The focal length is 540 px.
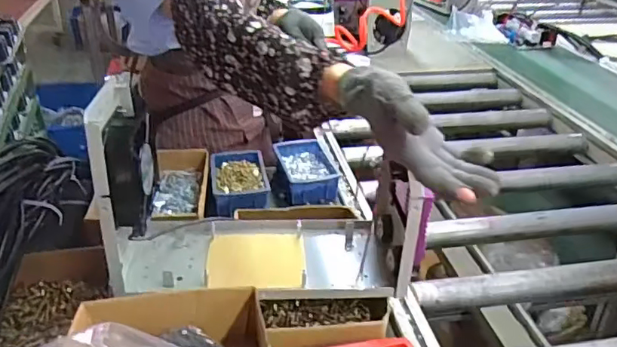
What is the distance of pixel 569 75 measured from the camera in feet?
5.233

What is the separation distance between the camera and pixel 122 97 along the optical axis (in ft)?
2.153

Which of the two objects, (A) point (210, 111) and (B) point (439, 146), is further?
(A) point (210, 111)

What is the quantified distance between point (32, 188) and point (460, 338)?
39.15 inches

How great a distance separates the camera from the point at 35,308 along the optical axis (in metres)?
0.688

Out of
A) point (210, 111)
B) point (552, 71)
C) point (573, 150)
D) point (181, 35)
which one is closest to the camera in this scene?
point (181, 35)

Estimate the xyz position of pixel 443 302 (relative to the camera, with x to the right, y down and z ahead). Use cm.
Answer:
(19.8, 19.0, 79.1)

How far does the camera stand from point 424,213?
1.989 ft

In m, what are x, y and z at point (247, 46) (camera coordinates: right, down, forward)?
(-0.069, -0.145, 0.616)

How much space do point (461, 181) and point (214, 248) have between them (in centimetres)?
39.7

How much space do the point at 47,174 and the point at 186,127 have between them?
257mm

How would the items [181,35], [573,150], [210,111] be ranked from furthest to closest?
1. [573,150]
2. [210,111]
3. [181,35]

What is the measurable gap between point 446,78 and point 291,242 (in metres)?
1.090

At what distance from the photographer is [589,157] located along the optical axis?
130.4 cm

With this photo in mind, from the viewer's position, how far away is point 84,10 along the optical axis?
8.685ft

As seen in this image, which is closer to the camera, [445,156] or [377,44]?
[445,156]

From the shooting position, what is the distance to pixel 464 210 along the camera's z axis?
220.4 centimetres

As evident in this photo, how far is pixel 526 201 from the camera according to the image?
7.151 feet

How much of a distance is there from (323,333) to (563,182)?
85.2cm

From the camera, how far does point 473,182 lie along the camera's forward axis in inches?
18.14

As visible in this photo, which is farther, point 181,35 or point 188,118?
point 188,118

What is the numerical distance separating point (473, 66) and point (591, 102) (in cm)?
39.0

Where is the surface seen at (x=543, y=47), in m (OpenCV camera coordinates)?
(0.821, -0.439, 1.882)
